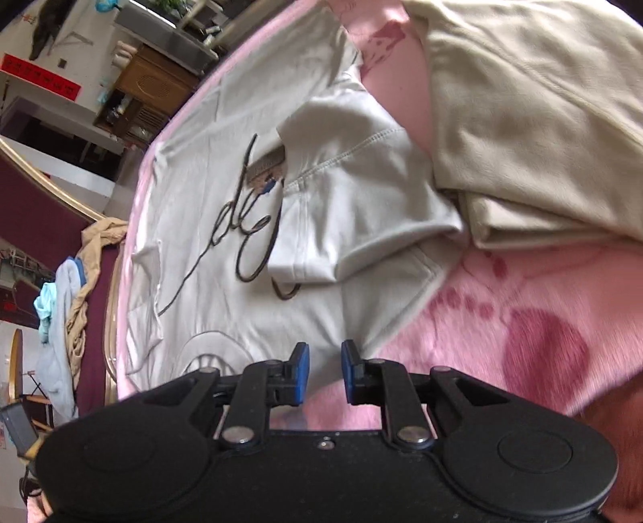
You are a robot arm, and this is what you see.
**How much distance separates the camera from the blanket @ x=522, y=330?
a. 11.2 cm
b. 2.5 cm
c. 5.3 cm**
a

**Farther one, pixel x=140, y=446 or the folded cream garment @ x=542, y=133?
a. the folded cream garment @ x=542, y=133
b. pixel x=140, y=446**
a

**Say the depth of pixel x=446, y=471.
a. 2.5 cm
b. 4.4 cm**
b

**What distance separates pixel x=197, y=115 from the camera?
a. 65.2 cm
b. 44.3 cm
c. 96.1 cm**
b

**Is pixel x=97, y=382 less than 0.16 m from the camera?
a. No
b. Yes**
a

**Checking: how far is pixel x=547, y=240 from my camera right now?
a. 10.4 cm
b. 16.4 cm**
a

